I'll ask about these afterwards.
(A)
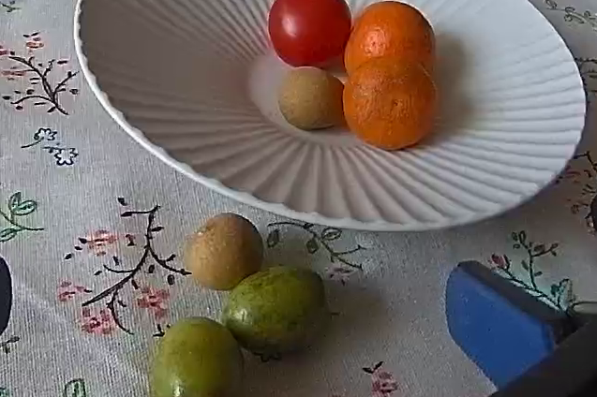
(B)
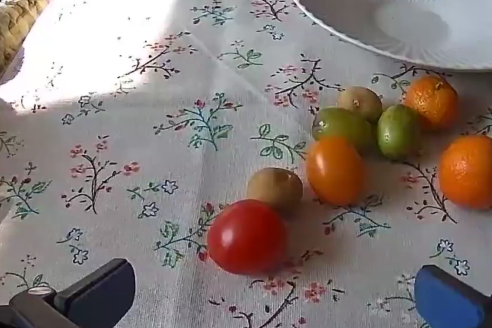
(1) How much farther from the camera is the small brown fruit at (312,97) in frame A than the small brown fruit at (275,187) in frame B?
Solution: 2.0 inches
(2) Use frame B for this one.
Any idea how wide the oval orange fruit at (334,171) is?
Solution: 1.3 inches
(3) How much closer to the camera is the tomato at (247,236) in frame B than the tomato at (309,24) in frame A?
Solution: 4.0 inches
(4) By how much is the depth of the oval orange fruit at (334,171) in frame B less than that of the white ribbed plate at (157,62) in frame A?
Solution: 1.9 inches
